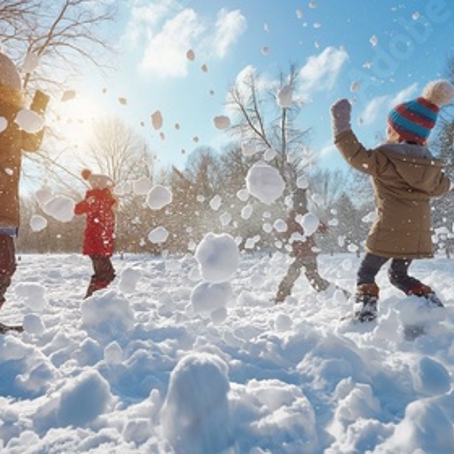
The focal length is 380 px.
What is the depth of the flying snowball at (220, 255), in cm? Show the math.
Endpoints: (215, 233), (215, 283)
True size ≈ 32.2 cm
Size in pixels = 283 - 233 = 50 px
Depth = focal length · true size / size in pixels = 380 · 32.2 / 50 = 244.7 cm
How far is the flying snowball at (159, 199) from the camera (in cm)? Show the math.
Endpoints: (146, 198), (172, 197)
True size ≈ 26.9 cm
Size in pixels = √((172 - 146)² + (198 - 197)²) = 26 px
Depth = focal length · true size / size in pixels = 380 · 26.9 / 26 = 393.2 cm
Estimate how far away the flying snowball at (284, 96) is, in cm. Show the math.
Endpoints: (284, 85), (284, 107)
True size ≈ 22.0 cm
Size in pixels = 107 - 85 = 22 px
Depth = focal length · true size / size in pixels = 380 · 22.0 / 22 = 380.0 cm
